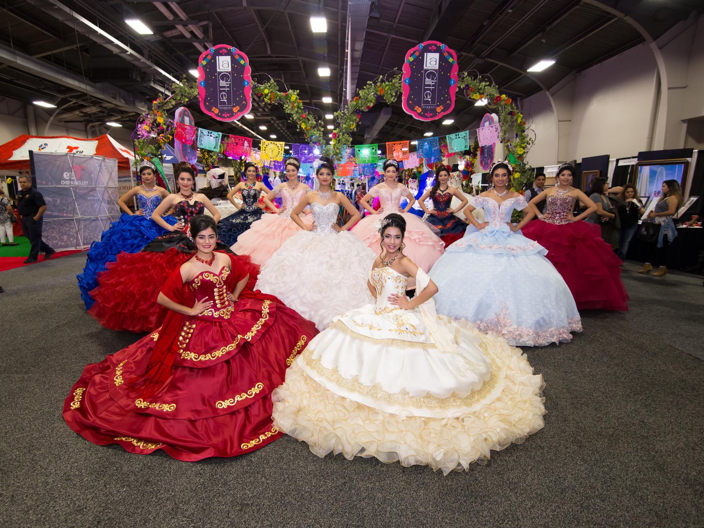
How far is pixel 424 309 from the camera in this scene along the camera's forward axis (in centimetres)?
288

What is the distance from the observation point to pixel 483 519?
2.03 m

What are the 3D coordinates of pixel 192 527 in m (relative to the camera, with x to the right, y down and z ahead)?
(-0.88, 1.46, 1.98)

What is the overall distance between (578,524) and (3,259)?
541 inches

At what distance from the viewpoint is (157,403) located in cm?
262

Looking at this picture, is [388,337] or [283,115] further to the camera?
[283,115]

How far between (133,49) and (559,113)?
14.5m

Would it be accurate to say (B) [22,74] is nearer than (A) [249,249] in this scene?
No

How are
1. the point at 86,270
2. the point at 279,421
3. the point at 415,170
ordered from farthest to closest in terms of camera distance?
the point at 415,170, the point at 86,270, the point at 279,421

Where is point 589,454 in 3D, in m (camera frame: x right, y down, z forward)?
(1.67, 1.34, 2.54)

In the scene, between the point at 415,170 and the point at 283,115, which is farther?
the point at 283,115

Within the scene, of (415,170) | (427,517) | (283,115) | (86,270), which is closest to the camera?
(427,517)

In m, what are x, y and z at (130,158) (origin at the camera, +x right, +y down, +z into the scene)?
(-8.62, -4.09, 13.91)

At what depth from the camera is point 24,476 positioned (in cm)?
235

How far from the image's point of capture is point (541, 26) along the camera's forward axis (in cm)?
974

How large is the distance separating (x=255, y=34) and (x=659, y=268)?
43.7 ft

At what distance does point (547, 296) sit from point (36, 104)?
2050 centimetres

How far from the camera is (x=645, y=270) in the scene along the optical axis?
8294 mm

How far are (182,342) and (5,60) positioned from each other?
12.0 meters

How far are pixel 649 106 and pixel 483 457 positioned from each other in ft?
37.9

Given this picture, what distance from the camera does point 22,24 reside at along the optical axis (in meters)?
9.64

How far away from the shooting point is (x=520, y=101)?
1626 cm

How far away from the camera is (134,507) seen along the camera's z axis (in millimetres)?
2109
